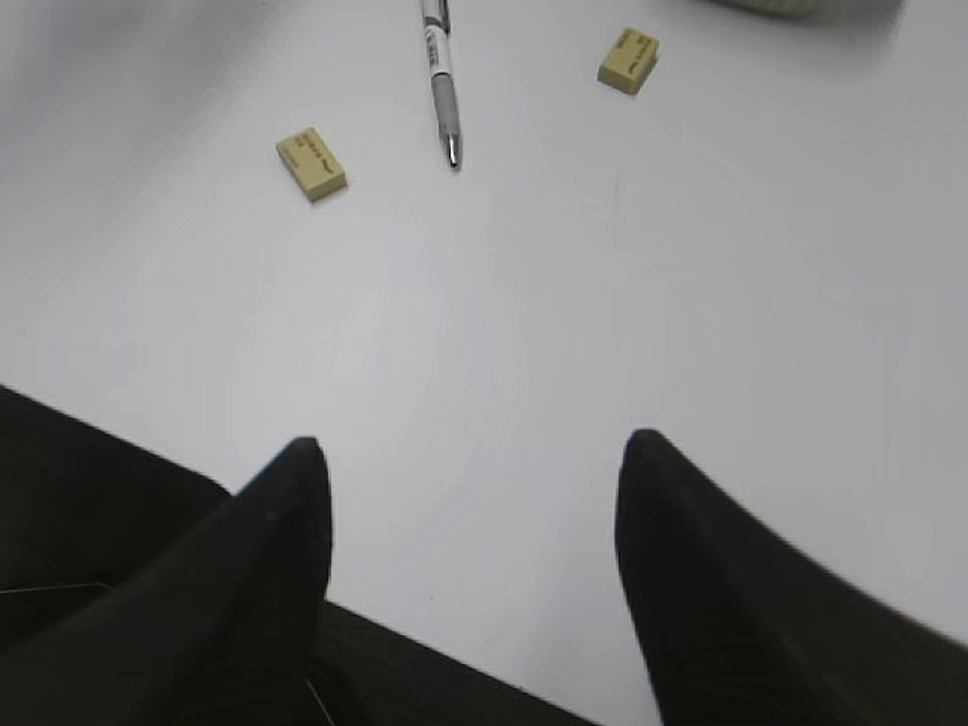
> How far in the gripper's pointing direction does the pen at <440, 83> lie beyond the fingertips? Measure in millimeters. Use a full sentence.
Projected onto the approach axis, the distance from the fingertips to the pen at <440, 83> comes to 306 millimetres.
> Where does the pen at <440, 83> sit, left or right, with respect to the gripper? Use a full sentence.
To center on the pen at <440, 83>, the arm must translate left.
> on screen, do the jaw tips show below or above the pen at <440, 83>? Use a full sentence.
In the picture, the jaw tips are below the pen at <440, 83>.
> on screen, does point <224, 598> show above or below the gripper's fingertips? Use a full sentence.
In the picture, point <224, 598> is below the gripper's fingertips.
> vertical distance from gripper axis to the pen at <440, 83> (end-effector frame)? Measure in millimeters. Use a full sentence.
In the wrist camera image, the vertical offset of the pen at <440, 83> from the gripper's pointing line is 32 millimetres up.
